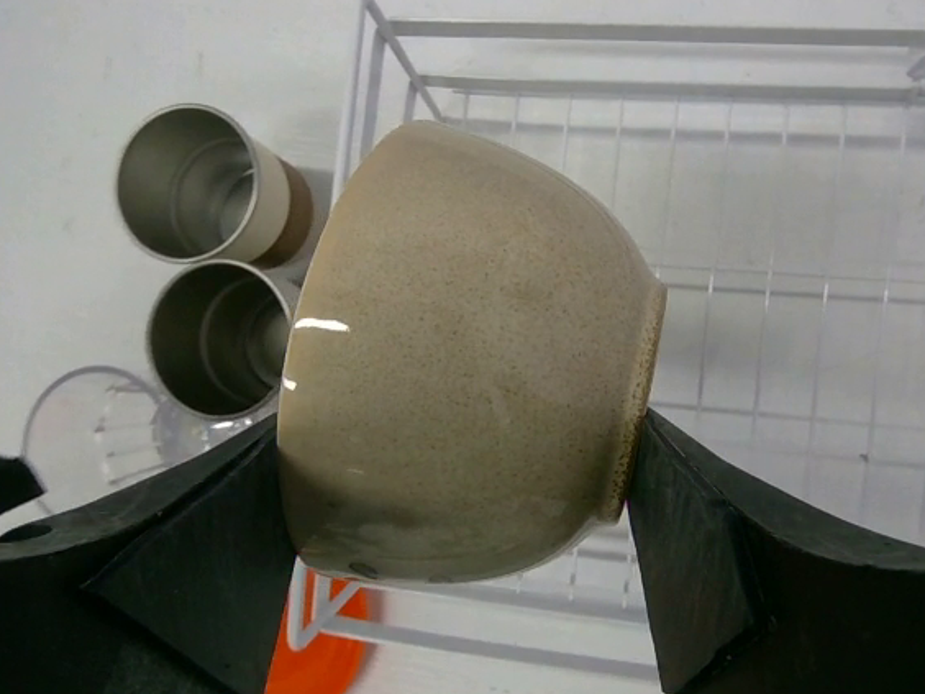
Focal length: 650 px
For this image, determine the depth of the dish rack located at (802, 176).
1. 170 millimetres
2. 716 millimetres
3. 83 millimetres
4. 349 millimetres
4.
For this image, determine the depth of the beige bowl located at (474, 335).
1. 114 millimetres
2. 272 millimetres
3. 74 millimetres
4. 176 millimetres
1.
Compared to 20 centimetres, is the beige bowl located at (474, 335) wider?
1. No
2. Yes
1.
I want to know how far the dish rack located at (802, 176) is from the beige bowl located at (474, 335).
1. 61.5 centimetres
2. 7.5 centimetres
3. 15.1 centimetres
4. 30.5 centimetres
4.
